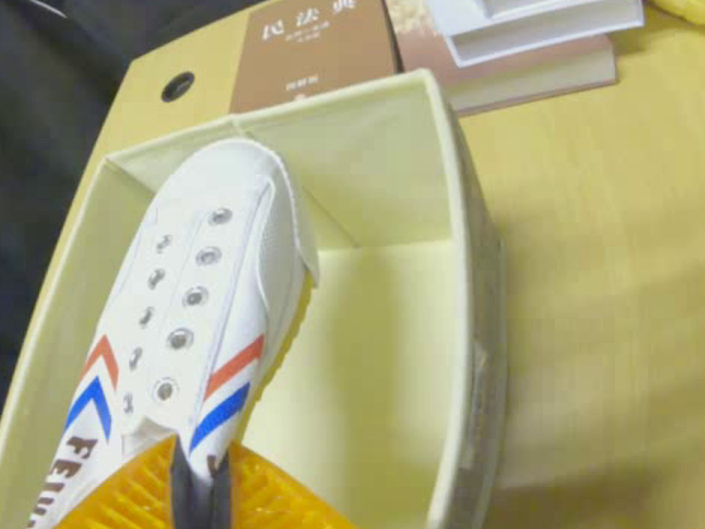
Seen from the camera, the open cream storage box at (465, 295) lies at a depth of 14.5 cm.
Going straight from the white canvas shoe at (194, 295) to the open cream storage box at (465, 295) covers 8.3 cm.
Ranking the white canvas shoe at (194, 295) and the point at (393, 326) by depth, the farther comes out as the point at (393, 326).
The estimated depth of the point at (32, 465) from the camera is 20.0 cm.
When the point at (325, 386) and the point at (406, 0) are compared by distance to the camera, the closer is the point at (325, 386).
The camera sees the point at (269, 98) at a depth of 43.5 cm.
